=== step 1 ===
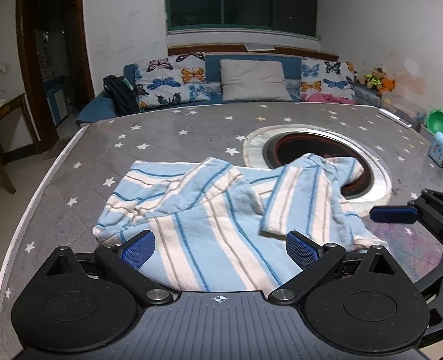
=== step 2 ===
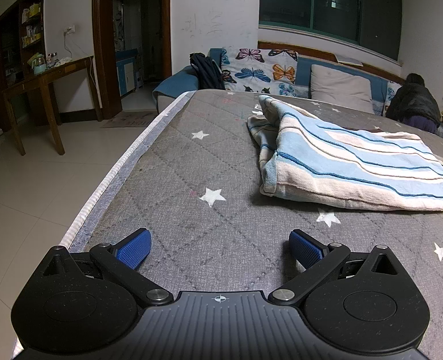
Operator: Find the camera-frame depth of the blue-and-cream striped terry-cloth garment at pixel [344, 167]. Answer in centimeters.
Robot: approximately 18.9 cm
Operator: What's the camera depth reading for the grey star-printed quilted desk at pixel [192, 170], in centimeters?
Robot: approximately 22.2 cm
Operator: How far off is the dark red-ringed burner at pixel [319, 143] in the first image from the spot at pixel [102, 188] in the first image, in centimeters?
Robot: approximately 43.9 cm
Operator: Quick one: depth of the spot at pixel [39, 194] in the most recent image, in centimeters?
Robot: approximately 110.9 cm
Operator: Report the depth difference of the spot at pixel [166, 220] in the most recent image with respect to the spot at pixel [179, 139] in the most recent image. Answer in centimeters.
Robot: approximately -11.0 cm
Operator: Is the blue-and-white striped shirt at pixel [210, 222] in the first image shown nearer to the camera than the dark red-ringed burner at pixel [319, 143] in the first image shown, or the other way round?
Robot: the blue-and-white striped shirt
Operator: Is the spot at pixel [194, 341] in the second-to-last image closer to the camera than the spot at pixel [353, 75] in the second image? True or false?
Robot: true
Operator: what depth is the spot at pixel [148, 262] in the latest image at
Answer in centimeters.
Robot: approximately 13.6 cm
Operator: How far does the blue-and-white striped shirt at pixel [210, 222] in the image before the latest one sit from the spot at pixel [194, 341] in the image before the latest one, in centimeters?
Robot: approximately 19.9 cm
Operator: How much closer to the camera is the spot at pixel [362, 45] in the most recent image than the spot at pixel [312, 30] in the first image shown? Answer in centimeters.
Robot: 42.4 cm
